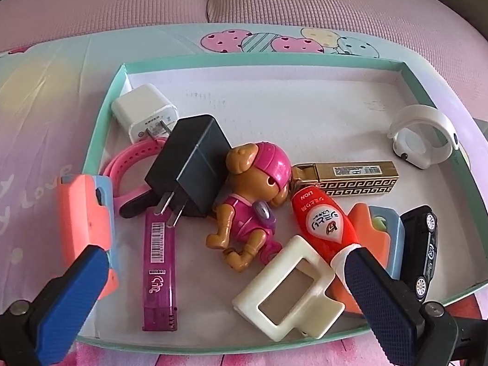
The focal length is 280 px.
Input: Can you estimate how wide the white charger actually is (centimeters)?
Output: About 4.0 centimeters.
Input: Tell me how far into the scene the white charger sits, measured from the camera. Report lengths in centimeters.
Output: About 20.4 centimeters.
